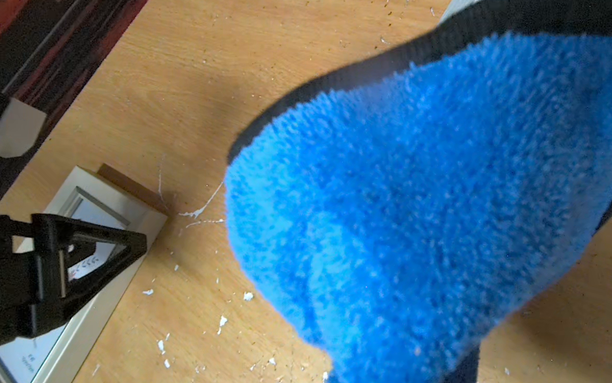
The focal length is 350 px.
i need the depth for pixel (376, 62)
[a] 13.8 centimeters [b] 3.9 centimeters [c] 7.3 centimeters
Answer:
[c] 7.3 centimeters
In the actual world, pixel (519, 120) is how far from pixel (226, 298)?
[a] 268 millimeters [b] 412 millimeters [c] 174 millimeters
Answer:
[a] 268 millimeters
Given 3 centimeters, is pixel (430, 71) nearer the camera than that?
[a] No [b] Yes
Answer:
[a] No
